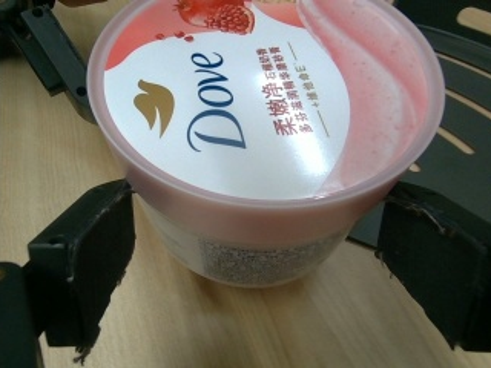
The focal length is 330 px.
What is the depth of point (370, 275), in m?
0.160
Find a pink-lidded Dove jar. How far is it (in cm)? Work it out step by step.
Position in the image: (267, 100)
Endpoints: (109, 143), (428, 143)
Size in the image = 428 - 109 = 319 px
Physical size ~ 6.7 cm
Depth = focal length * physical size / size in the image = 330 * 6.7 / 319 = 6.9 cm
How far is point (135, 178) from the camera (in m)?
0.076
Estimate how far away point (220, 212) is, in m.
0.067
